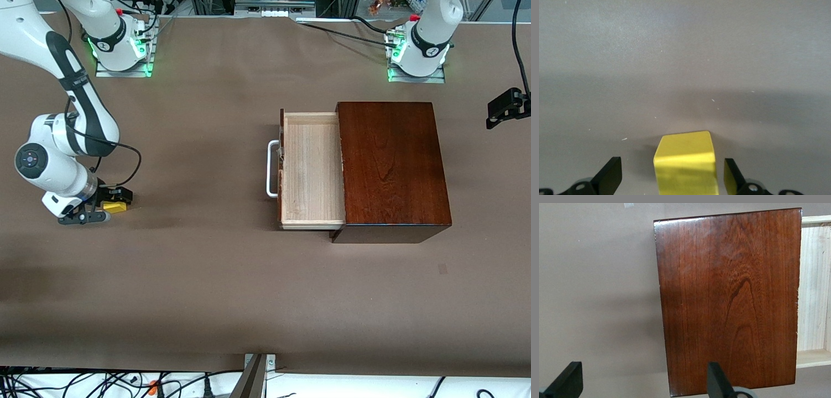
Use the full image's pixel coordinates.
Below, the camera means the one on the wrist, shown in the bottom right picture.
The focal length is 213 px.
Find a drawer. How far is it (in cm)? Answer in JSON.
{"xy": [814, 290], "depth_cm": 48.7}
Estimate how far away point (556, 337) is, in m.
0.617
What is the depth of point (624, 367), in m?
0.640
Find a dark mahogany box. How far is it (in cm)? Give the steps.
Pixel: (728, 301)
Edges: (662, 308), (798, 296)
Size in the image = √((798 - 662)² + (308 - 296)²) = 137 px
Real size ≈ 25.3 cm
Distance from the camera = focal length · real size / size in the image = 213 · 25.3 / 137 = 39.3 cm
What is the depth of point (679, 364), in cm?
41.0
